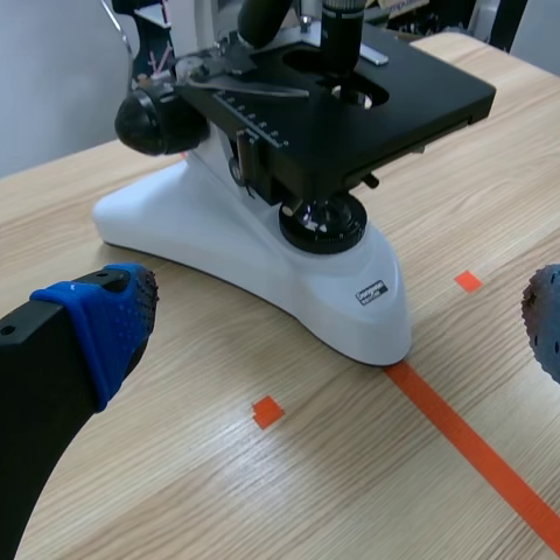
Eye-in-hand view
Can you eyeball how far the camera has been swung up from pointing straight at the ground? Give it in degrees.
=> 41 degrees
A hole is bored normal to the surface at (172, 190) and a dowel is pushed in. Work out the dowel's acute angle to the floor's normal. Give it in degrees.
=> 17 degrees
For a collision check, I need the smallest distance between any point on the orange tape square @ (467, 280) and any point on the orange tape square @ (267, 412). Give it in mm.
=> 199 mm
